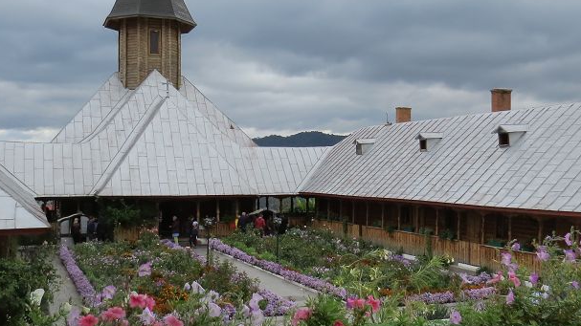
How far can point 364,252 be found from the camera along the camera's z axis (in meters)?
19.9

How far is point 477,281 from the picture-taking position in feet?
49.4

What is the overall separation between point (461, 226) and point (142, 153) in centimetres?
1268

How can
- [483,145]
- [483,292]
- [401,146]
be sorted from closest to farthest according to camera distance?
[483,292] < [483,145] < [401,146]

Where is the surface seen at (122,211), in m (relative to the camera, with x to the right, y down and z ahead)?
(-5.98, 1.75, 23.54)

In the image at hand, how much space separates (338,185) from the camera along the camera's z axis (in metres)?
26.2

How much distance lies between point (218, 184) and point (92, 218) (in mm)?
5163

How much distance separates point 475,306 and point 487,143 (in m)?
15.6

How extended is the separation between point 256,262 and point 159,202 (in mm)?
7644

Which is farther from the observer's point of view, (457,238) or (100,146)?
(100,146)

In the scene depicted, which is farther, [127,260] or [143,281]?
[127,260]

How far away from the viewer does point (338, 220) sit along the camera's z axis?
27.1m

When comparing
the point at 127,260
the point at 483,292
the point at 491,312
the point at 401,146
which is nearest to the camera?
the point at 491,312

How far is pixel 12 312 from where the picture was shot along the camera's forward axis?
27.4 ft

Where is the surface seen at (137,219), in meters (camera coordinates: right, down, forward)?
(-5.52, 2.04, 23.74)

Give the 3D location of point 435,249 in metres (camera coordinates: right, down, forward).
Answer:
(4.45, 2.68, 19.88)

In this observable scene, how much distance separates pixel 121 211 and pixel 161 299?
1117 cm

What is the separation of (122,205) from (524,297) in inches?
764

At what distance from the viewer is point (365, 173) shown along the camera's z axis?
83.7 feet

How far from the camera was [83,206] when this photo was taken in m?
27.6

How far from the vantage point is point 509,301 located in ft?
20.0

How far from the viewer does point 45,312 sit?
6.41 meters

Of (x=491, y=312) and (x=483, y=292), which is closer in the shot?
(x=491, y=312)
